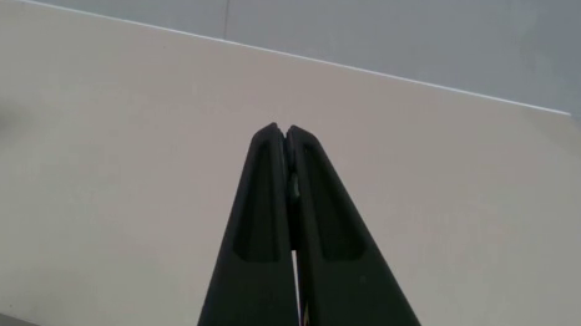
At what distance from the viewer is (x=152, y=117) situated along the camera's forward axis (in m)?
0.436

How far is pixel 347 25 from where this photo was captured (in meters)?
0.680

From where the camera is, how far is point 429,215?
384 millimetres

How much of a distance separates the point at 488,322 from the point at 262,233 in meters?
0.288

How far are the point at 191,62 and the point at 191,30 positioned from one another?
23.1 centimetres

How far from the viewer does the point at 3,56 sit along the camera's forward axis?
19.55 inches

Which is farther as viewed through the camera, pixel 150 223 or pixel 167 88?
pixel 167 88

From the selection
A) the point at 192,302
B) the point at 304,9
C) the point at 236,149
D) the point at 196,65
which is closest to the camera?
the point at 192,302

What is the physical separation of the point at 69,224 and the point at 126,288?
80mm

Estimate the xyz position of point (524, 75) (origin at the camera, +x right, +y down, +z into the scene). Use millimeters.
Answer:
(366, -139, 672)

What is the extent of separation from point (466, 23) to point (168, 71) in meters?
0.456

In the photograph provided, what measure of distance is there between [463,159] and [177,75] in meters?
0.351

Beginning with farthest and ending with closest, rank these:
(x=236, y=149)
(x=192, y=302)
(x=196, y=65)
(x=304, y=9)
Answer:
(x=304, y=9), (x=196, y=65), (x=236, y=149), (x=192, y=302)

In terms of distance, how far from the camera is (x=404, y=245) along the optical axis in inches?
13.90

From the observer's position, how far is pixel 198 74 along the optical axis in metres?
0.517

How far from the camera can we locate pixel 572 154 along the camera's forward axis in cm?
49.0

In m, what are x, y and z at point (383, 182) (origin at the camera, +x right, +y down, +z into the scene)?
(0.089, 0.019, 0.409)

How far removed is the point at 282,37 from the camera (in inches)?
27.96

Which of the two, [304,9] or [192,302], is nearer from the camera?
[192,302]

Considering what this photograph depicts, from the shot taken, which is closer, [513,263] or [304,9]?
[513,263]

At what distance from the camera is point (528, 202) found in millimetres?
417

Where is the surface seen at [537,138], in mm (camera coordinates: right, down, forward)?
(290, -29, 507)

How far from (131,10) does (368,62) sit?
1.462ft
